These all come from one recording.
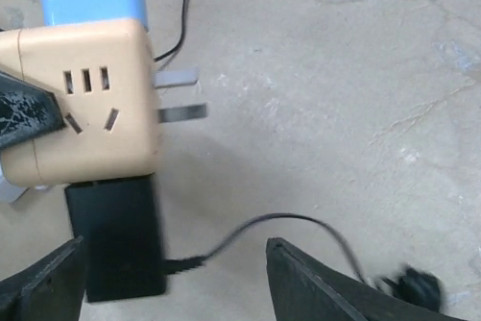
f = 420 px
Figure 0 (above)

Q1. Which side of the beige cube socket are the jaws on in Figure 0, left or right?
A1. right

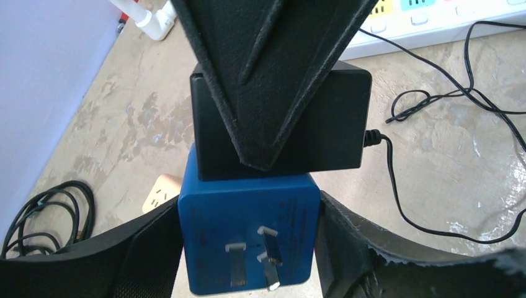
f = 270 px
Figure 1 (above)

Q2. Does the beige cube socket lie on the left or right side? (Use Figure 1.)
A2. left

